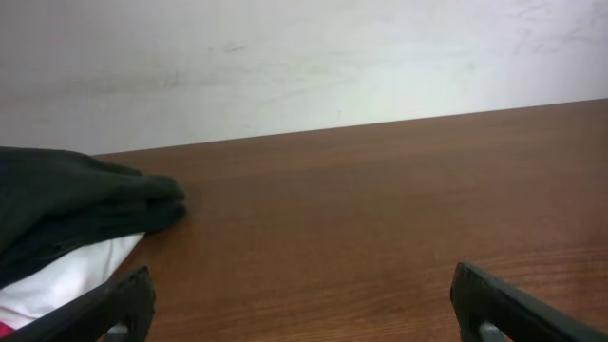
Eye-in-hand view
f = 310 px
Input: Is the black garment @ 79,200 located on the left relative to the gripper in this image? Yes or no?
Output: yes
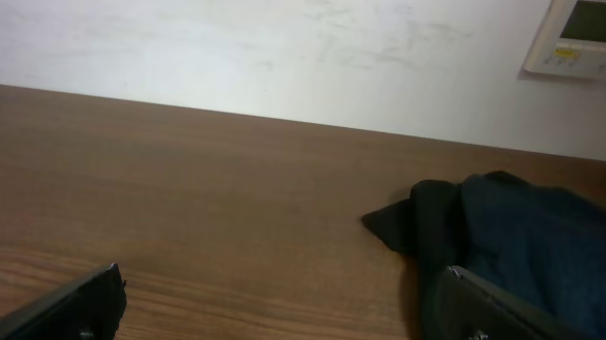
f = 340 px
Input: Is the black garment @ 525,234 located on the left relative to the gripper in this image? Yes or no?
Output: no
